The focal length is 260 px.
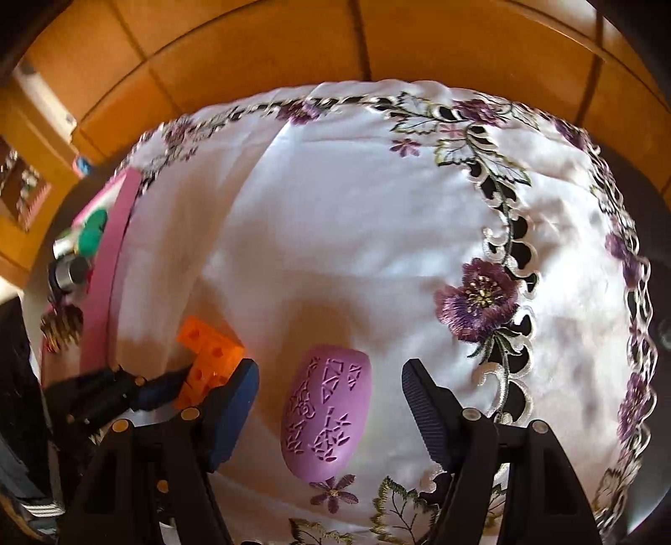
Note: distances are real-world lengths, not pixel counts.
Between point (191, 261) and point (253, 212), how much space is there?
67 mm

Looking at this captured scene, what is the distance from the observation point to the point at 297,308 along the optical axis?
16.1cm

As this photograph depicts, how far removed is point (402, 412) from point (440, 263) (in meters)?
0.095

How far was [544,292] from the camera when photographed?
0.131 metres

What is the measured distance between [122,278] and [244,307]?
16.2 centimetres

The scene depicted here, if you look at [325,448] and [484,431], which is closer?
[484,431]

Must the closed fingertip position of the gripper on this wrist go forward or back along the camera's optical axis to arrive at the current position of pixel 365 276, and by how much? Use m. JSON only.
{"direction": "forward", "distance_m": 0.032}

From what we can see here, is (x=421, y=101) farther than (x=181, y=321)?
Yes

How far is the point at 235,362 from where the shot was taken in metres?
0.142

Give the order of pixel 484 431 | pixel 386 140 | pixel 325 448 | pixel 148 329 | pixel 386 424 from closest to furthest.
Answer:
1. pixel 484 431
2. pixel 325 448
3. pixel 386 424
4. pixel 148 329
5. pixel 386 140

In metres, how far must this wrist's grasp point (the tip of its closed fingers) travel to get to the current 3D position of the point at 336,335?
0.024

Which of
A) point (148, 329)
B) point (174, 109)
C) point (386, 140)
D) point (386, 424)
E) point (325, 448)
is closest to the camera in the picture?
point (325, 448)

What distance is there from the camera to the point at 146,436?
2.40 inches

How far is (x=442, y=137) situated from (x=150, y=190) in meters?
0.346

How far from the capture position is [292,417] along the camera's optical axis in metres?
0.108

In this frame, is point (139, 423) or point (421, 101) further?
point (421, 101)

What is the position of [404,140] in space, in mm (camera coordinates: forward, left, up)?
(200, -69, 140)

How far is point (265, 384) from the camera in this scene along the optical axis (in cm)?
14.6

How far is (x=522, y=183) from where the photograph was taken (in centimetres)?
16.3

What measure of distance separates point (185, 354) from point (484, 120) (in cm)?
35.9

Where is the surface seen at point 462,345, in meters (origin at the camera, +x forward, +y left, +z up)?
(0.134, -0.077, -0.030)

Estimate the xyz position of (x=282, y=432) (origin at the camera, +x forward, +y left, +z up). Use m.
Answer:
(0.110, 0.023, -0.066)

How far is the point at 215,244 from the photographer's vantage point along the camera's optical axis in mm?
193

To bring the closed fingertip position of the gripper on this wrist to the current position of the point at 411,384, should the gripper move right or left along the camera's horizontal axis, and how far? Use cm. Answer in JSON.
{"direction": "right", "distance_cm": 3.5}

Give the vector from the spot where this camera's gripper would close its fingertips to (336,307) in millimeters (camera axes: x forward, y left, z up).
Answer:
(28, -3, 28)

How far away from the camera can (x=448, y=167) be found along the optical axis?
18.2 centimetres

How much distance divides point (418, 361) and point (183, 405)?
13.9 cm
